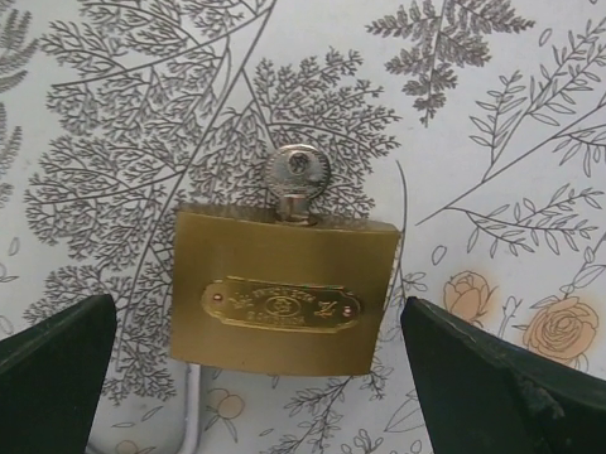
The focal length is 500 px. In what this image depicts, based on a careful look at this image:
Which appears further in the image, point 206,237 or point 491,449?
point 206,237

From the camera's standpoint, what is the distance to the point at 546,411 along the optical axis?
0.078m

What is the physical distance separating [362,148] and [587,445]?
0.104 meters

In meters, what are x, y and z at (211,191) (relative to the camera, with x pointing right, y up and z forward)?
(-0.029, 0.011, 0.153)

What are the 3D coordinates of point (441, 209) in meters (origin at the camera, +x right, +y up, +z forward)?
(0.044, 0.005, 0.164)

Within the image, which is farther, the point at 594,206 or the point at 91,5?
the point at 594,206

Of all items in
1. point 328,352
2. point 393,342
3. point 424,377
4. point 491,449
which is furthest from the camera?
point 393,342

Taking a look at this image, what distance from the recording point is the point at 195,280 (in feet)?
0.476

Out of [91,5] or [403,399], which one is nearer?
[91,5]

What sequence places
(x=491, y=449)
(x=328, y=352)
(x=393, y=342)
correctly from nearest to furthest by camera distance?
(x=491, y=449), (x=328, y=352), (x=393, y=342)

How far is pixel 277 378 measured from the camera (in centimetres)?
17.6

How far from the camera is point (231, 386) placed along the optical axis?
175 millimetres

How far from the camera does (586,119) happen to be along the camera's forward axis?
6.29 inches

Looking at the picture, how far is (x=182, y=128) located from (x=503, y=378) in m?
0.108

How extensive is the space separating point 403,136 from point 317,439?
116 mm

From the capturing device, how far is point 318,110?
150 millimetres

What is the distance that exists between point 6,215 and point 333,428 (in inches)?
5.39

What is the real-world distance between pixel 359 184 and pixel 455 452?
81mm

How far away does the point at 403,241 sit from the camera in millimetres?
165

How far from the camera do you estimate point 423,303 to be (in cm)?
14.0

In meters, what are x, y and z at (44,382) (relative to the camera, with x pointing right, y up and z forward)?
(-0.054, -0.033, 0.098)

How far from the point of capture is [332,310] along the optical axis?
0.151 meters

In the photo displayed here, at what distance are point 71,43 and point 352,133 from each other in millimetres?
85
